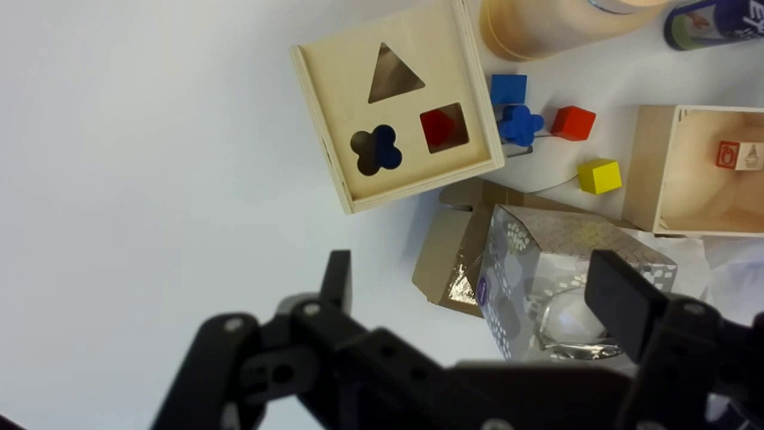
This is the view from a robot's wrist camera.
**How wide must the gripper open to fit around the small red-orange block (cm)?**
The small red-orange block: about 3.8cm.

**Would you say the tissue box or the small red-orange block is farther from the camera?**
The small red-orange block is farther.

